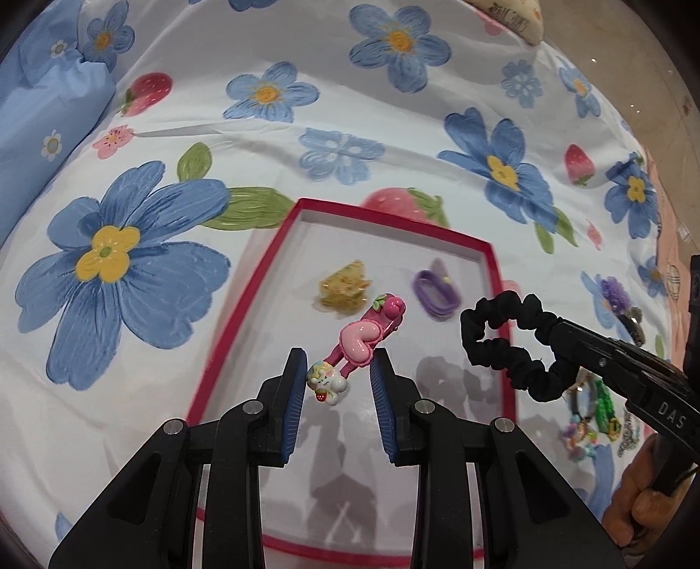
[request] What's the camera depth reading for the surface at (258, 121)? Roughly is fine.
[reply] 310 millimetres
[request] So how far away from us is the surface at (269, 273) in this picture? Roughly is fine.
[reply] 224 millimetres
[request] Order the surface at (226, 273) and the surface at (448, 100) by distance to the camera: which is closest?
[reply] The surface at (226, 273)
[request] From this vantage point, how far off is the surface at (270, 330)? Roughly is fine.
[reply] 199 millimetres
